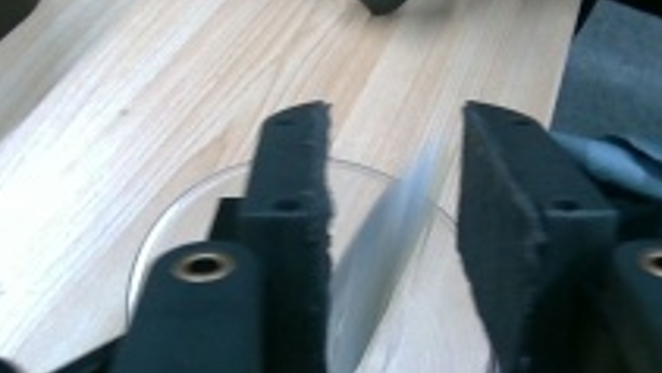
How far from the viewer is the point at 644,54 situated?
1353mm

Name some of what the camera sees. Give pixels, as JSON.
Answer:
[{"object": "blurred silvery packet", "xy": [381, 261]}]

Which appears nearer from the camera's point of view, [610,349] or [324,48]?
[610,349]

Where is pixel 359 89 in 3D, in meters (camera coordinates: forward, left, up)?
(0.295, -0.012, 0.042)

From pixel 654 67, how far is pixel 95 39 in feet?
4.260

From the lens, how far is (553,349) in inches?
3.33

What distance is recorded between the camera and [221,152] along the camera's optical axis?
0.261 metres

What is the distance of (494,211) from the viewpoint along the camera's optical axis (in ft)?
0.312

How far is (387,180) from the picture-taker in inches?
10.51

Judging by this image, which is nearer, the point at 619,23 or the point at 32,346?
the point at 32,346

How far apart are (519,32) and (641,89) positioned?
108.3cm

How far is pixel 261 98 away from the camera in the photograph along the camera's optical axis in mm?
281

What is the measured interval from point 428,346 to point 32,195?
0.145 metres

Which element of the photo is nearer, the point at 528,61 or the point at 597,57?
the point at 528,61

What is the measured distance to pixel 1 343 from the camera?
20.6cm

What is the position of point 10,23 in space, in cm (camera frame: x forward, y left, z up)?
(27.6, 12.9, 6.6)

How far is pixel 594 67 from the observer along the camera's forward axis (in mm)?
1304

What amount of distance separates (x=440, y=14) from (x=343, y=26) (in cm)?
5.3
